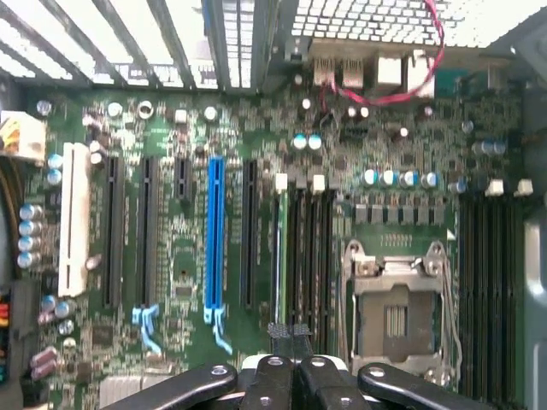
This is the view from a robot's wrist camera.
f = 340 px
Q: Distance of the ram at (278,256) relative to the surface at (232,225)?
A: roughly 34 mm
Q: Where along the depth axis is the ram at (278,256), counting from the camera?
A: roughly 206 mm
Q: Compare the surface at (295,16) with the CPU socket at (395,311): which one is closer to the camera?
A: the surface at (295,16)
